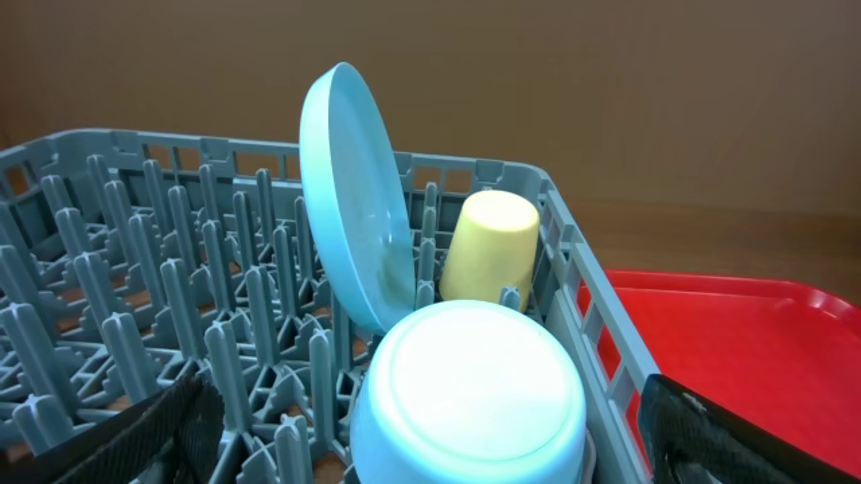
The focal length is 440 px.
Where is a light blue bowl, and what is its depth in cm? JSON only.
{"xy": [470, 390], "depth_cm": 19.0}
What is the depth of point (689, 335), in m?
0.384
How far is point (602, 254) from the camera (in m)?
0.505
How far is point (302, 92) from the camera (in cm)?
56.6
